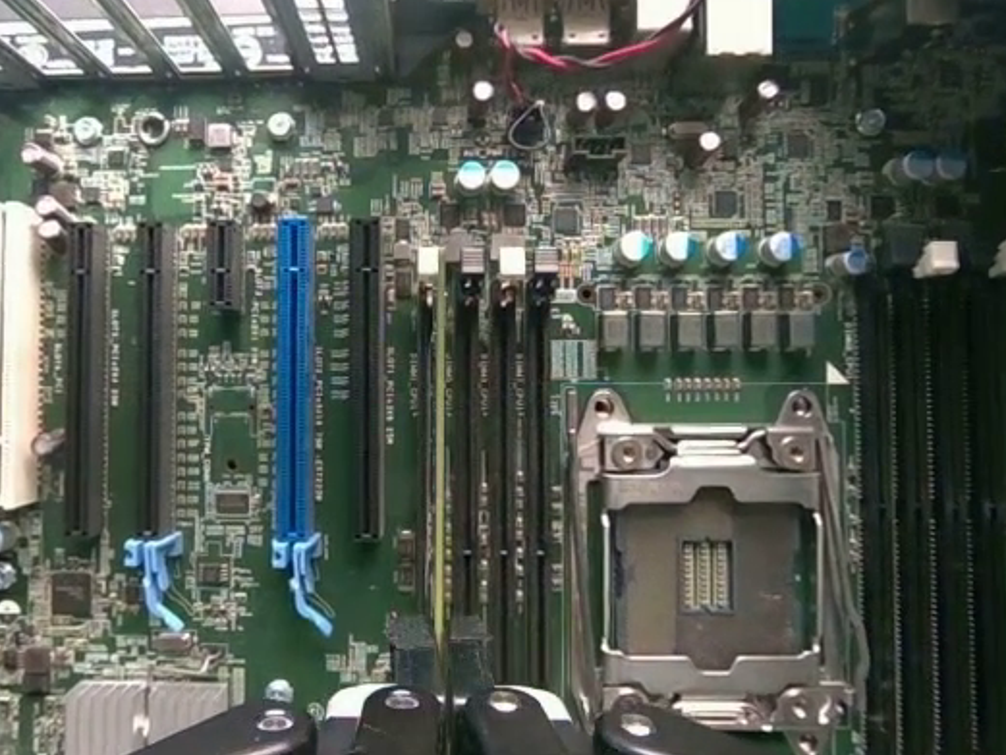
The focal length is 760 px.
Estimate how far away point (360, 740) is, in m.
0.089
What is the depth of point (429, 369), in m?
0.219
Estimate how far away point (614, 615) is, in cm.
21.3
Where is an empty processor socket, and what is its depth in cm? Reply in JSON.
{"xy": [709, 574], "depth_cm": 21.4}
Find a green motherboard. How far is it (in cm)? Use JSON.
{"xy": [230, 456], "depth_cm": 22.2}
